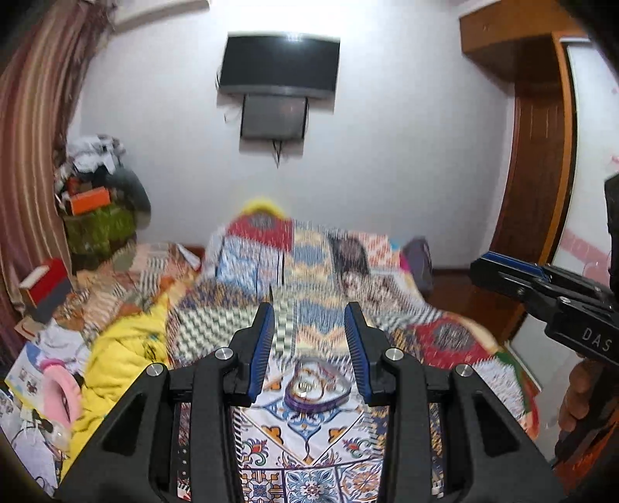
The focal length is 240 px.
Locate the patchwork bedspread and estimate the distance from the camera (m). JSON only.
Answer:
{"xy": [310, 445], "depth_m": 0.238}

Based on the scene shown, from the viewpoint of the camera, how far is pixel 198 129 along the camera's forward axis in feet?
4.255

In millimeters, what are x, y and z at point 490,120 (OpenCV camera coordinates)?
(1592, -1138, 1420)

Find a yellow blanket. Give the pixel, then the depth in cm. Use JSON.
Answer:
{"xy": [124, 356], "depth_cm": 34.8}

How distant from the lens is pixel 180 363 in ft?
1.174

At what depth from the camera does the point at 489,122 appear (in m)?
1.425

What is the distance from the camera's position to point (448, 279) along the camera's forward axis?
6.373 feet

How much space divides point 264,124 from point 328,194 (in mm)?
635

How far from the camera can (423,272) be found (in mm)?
1594

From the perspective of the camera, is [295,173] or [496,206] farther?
[496,206]

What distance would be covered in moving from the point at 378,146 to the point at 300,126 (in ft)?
1.823

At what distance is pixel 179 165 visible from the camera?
1.377 meters

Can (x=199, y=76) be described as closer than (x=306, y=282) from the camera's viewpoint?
No

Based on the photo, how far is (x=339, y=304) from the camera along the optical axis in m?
0.587

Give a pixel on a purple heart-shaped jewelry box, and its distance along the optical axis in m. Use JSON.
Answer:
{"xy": [316, 391], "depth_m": 0.321}

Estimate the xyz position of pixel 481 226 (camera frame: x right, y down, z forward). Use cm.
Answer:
(164.1, -22.2, 184.5)

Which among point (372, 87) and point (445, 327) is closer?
point (445, 327)

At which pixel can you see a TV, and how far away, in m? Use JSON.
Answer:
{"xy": [279, 70], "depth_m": 1.144}

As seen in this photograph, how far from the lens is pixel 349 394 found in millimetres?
321

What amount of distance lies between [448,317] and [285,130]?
1303 mm

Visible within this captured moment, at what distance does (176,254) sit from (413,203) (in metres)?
1.622
